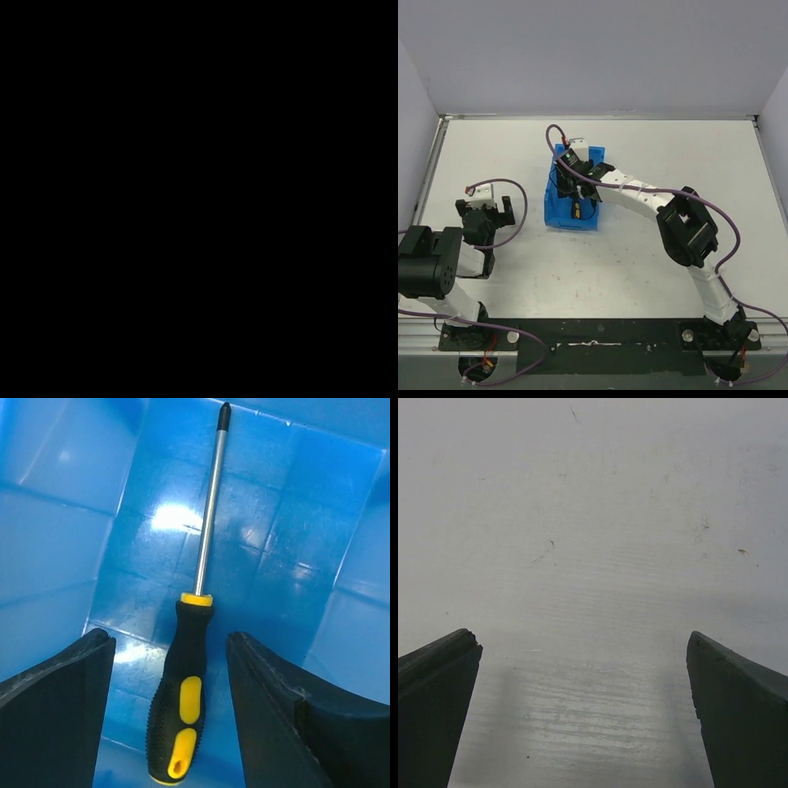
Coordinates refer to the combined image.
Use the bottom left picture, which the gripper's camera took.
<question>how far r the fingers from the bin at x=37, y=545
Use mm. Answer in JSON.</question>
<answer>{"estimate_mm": 63}</answer>
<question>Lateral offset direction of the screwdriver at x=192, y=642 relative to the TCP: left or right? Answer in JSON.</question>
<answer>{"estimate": "right"}</answer>
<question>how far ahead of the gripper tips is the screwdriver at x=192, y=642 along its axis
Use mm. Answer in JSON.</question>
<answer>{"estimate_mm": 13}</answer>
